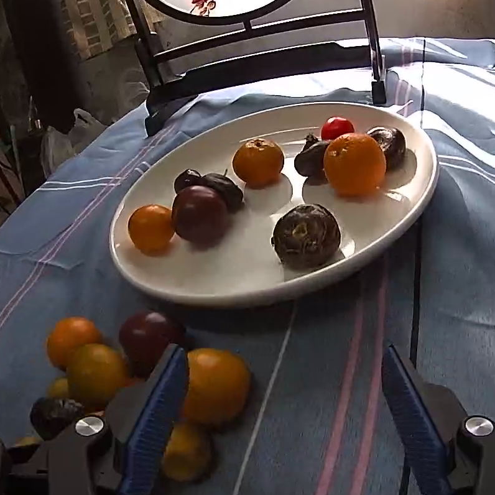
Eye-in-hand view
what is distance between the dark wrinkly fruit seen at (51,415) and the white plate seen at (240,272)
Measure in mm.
148 millimeters
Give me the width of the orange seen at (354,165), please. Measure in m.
0.044 meters
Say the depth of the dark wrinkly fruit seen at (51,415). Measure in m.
0.153 meters
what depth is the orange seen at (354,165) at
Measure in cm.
25.8 centimeters
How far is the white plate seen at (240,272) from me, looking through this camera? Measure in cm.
25.0 centimeters
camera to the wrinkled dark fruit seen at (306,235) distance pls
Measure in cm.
22.7 centimeters
